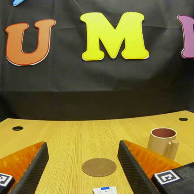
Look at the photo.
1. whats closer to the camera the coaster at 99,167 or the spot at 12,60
the coaster at 99,167
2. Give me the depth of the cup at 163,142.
0.317 metres
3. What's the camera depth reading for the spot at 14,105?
0.679 metres
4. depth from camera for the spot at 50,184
0.259 metres
